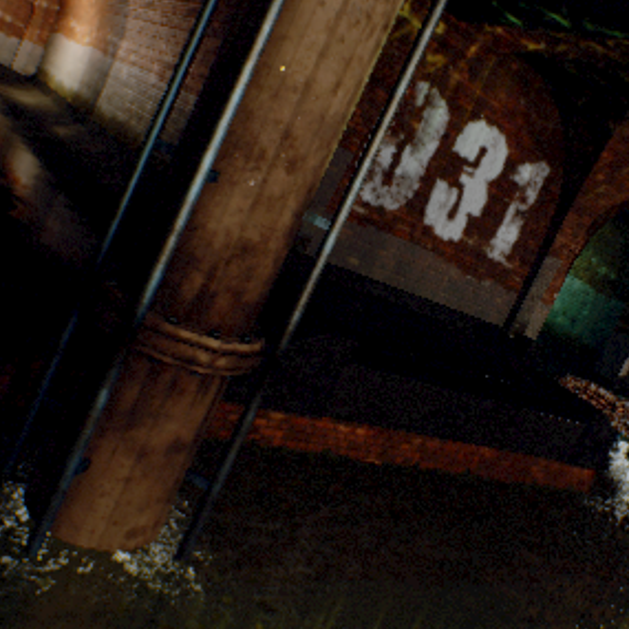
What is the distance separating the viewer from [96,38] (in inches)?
809

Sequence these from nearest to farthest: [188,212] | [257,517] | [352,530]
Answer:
[188,212] < [257,517] < [352,530]

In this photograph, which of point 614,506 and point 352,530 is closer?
point 352,530

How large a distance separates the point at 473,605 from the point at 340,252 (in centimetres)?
616

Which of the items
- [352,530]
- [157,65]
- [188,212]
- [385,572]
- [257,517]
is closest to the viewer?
[188,212]

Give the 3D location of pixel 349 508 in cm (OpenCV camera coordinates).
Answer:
(52, 248, 926)

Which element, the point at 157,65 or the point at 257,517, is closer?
the point at 257,517

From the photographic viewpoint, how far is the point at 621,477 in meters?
12.7

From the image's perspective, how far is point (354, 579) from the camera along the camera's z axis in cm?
982

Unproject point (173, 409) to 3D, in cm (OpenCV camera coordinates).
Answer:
(-93, 65, 515)

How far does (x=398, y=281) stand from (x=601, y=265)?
26.8 ft

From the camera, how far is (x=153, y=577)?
822cm

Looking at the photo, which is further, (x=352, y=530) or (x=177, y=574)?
(x=352, y=530)

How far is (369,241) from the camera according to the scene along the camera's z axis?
10.6 meters

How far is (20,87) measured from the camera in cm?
2415

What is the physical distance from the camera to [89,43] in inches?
828

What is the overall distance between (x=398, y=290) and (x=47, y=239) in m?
4.98

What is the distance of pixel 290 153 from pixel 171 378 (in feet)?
5.70

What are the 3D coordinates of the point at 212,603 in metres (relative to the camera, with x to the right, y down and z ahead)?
(-1.12, 3.38, 8.78)

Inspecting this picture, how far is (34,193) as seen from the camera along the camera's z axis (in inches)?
426

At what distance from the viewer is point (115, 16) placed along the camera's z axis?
19.0m

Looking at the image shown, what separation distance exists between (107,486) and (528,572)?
29.7 ft

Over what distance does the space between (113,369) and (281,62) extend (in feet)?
7.36
